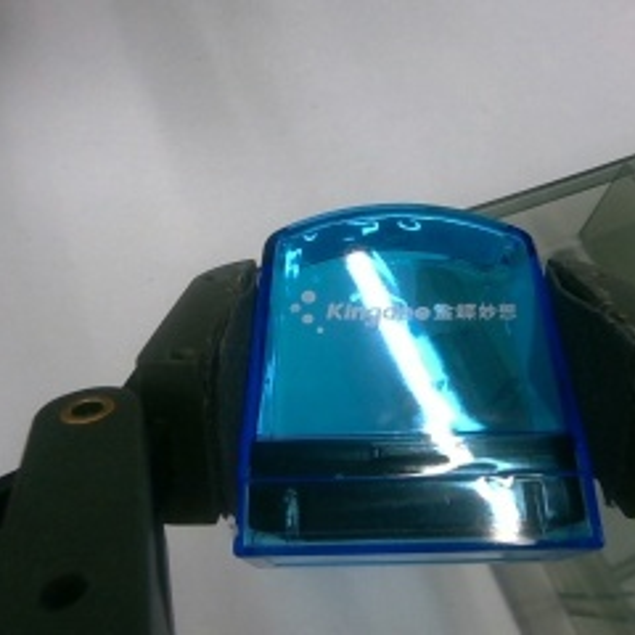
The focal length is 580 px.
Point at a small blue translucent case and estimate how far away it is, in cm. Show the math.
Pixel: (416, 461)
Opposite edges: (419, 207), (419, 559)
Size in pixels = 559 − 207 = 352 px
True size ≈ 5.4 cm
Depth = focal length × true size / size in pixels = 580 × 5.4 / 352 = 8.9 cm
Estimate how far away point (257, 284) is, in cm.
9.4
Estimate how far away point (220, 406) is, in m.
0.077
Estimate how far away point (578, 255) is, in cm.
19.4
